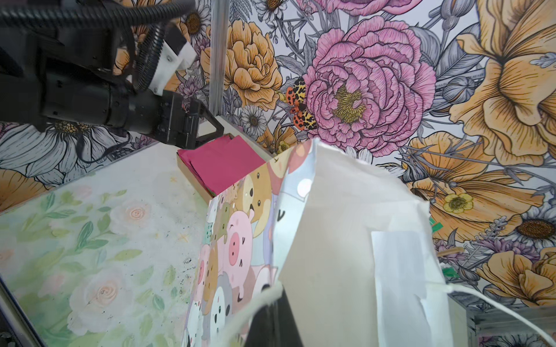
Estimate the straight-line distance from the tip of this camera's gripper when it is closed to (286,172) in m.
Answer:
0.061

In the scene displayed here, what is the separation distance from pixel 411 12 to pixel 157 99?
0.510 metres

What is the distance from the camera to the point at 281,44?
580mm

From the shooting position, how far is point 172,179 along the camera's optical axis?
0.604 metres

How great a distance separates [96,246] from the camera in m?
0.452

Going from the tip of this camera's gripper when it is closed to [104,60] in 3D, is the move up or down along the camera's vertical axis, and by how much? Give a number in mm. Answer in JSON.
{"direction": "up", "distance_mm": 164}

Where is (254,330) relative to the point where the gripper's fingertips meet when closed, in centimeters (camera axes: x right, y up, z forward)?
(-0.5, 0.4, -2.9)

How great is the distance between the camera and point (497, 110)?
39.4 cm

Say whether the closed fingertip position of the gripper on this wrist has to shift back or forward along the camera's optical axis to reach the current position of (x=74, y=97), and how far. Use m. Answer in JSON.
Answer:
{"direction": "forward", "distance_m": 0.095}

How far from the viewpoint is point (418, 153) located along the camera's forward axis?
0.510 meters

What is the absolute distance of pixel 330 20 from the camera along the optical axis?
483 millimetres

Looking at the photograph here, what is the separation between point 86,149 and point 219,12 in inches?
21.84

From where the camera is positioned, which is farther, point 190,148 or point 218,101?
point 218,101

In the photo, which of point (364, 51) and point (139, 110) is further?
point (364, 51)

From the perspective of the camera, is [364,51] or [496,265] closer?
[364,51]

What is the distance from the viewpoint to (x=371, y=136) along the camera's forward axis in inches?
21.95

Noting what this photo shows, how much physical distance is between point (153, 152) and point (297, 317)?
0.660m

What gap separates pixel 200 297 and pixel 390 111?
0.561m

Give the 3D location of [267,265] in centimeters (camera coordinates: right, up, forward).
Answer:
(-0.3, -4.0, 10.0)

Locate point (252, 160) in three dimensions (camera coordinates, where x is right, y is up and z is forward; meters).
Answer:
(-0.069, 0.072, 0.647)

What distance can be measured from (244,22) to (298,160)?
68.5 centimetres

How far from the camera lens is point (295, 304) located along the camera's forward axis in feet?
0.589

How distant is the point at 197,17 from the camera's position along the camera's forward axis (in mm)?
584

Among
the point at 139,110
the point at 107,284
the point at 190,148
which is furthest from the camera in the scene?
the point at 107,284

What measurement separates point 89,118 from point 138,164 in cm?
45.3

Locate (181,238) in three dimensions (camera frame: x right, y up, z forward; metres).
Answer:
(-0.239, -0.135, 0.511)

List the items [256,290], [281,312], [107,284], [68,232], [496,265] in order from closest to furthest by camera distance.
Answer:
[281,312]
[256,290]
[107,284]
[68,232]
[496,265]
